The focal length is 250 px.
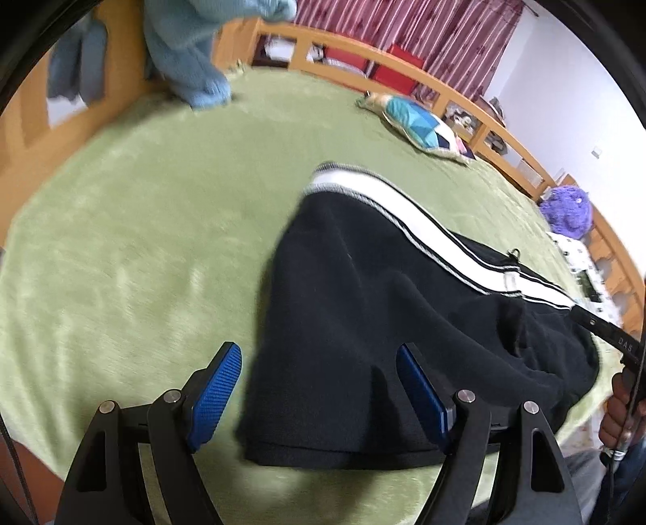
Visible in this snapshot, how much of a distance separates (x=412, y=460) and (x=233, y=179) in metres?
0.290

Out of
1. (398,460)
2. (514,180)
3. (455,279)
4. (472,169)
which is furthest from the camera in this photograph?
(514,180)

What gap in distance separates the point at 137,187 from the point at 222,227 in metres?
0.113

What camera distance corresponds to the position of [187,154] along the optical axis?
0.816ft

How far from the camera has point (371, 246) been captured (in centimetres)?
18.0

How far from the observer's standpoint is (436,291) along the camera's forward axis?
0.608 ft

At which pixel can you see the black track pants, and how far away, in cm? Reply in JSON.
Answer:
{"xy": [388, 307], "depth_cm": 15.9}

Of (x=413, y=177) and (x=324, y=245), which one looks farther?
(x=413, y=177)

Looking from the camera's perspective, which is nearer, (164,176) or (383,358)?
(383,358)

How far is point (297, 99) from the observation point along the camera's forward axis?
55.4 centimetres

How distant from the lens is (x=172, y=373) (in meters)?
0.114

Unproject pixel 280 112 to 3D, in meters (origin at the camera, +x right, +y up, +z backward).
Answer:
(-0.082, 0.361, -0.440)

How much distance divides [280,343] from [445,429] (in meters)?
0.088

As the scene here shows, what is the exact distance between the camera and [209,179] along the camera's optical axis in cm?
23.0

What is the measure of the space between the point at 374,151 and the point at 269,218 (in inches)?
12.97

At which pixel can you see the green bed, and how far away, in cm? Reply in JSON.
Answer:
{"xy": [141, 242], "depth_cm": 15.7}

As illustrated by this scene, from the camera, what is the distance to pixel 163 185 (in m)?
0.203

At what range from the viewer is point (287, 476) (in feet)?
0.340

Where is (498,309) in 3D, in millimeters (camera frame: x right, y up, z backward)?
(167, -27, -188)
